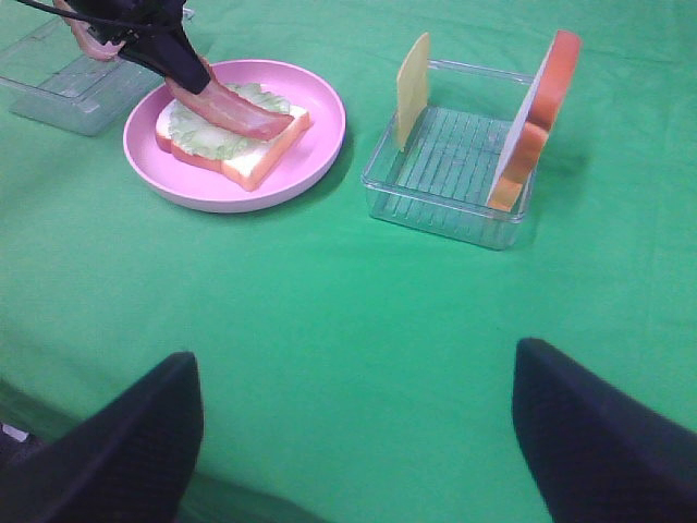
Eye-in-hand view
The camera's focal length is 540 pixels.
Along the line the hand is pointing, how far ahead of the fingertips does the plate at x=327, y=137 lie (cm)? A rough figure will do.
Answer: The forward offset of the plate at x=327, y=137 from the gripper's fingertips along the gripper's axis is 43 centimeters.
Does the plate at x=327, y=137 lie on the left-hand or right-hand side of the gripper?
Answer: To reach the plate at x=327, y=137, the hand has to go left.
